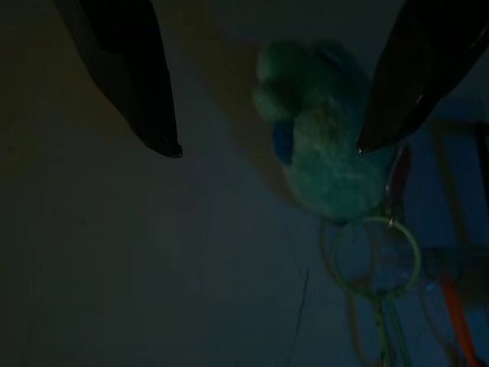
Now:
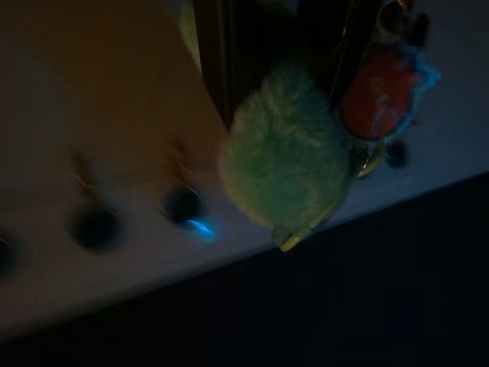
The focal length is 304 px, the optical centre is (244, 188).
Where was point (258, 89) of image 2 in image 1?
moved
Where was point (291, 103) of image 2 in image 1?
moved
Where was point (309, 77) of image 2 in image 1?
moved
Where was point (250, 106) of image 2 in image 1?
moved
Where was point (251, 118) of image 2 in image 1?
moved
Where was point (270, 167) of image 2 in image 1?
moved
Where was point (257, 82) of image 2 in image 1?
moved
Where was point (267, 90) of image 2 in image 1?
moved
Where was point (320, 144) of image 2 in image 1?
moved
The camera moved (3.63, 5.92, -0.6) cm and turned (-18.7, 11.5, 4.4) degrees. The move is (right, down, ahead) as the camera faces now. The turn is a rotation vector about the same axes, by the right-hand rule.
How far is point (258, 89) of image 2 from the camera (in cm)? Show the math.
In image 1: it moved, so can't triangulate
Depth ≈ 7.1 cm
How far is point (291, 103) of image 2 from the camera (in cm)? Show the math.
In image 1: it moved, so can't triangulate
Depth ≈ 7.0 cm
